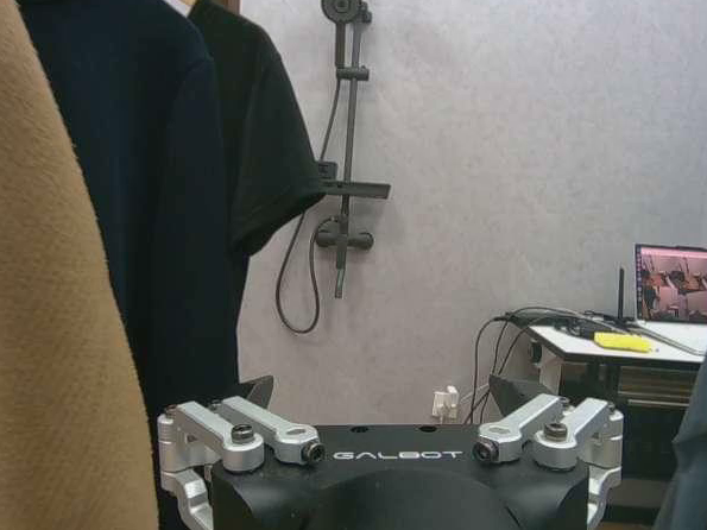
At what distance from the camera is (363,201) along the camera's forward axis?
1.580 m

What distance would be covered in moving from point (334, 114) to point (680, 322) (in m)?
1.232

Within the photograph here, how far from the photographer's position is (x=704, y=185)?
5.026 ft

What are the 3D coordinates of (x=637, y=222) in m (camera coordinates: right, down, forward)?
(0.951, -0.141, 1.551)

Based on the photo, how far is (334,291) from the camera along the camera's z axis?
4.979ft

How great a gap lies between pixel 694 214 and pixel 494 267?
0.683 metres

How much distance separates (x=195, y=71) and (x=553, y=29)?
1.442 meters

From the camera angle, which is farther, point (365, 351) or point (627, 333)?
point (365, 351)

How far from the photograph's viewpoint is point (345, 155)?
61.44 inches

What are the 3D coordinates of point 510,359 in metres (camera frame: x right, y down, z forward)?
(0.531, 0.320, 1.568)

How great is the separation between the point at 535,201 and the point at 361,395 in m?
0.889

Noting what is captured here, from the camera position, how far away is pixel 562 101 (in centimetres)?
152.8

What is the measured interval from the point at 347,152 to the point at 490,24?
2.035ft

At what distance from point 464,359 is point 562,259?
476 mm

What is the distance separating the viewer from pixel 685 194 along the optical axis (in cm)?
153.7

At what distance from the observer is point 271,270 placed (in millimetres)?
1611

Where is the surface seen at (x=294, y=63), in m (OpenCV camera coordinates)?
(-0.194, -0.658, 1.545)

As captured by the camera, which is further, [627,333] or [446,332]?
[446,332]

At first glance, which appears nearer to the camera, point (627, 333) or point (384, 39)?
point (627, 333)

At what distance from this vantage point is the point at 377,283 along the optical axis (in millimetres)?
1602

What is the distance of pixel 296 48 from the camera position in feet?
5.080
